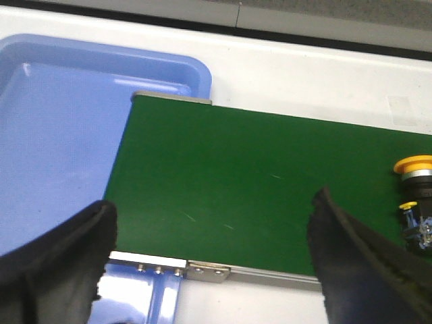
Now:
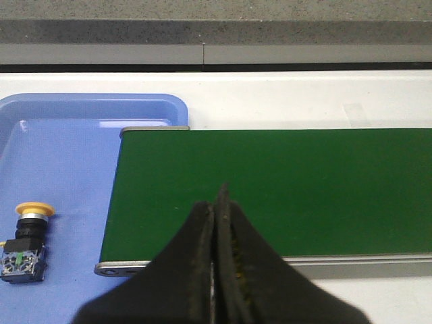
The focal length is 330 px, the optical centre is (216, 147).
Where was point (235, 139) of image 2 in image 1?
[261, 122]
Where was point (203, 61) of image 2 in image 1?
[236, 24]
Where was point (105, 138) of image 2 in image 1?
[115, 97]
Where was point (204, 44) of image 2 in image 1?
[240, 5]
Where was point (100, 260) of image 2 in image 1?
hidden
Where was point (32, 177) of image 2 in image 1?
[29, 129]
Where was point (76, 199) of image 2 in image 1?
[74, 161]
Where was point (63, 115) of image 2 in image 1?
[72, 64]
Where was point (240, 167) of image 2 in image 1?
[263, 155]
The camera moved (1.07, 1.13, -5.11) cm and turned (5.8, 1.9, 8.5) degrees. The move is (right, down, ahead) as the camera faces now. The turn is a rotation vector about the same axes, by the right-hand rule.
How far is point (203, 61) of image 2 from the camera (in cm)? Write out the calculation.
Same point in image 1: (236, 24)
Lens distortion: small
Without the rotation = (236, 24) rotated by (-5.8, -1.9, -8.5) degrees = (209, 60)
Shift in x = 209 - 203 = 6 px, too small to triangulate
Estimated depth ~ 53.4 cm
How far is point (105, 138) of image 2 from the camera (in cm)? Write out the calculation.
Same point in image 1: (115, 97)
Lens distortion: small
Without the rotation = (115, 97) rotated by (-5.8, -1.9, -8.5) degrees = (100, 147)
Shift in y = 147 - 138 = 9 px, too small to triangulate
Estimated depth ~ 44.5 cm
